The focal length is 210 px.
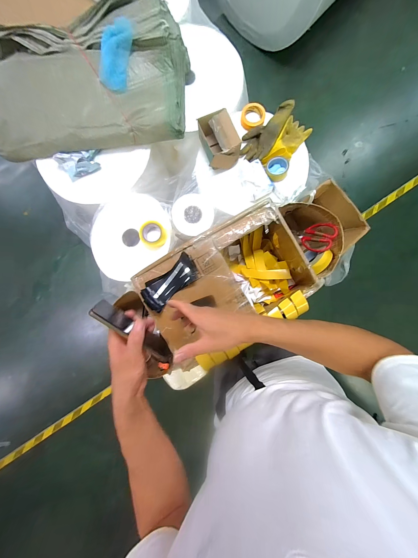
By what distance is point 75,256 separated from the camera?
4.986 ft

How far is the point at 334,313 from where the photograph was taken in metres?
1.426

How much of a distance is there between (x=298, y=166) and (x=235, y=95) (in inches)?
17.38

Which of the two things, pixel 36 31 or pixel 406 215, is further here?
pixel 406 215

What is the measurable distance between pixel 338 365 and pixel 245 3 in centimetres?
225.5

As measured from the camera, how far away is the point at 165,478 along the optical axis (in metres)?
0.367

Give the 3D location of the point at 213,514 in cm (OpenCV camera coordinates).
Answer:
(0.5, 27.7, 24.4)

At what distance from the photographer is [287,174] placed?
883 mm

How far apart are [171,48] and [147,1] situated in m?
0.252

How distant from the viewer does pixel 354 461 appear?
0.658 ft

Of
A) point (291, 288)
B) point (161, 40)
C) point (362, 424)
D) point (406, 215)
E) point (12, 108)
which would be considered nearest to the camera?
point (362, 424)

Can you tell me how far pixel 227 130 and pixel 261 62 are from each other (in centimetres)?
125.5

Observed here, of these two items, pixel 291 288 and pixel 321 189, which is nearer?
pixel 291 288

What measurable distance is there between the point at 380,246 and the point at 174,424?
5.489 ft

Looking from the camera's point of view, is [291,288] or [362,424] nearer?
[362,424]

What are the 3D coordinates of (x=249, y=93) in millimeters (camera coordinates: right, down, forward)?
(333, -1506, 1693)

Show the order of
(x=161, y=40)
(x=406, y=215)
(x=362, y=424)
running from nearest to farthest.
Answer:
(x=362, y=424) → (x=161, y=40) → (x=406, y=215)

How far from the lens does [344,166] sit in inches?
58.28

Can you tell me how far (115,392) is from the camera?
347 millimetres

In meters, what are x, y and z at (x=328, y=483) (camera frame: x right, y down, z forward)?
(0.110, 0.190, 0.193)

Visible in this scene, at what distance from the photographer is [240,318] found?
0.367 metres

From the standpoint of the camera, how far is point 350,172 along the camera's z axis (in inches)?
58.14

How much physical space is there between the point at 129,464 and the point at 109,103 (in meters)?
1.216
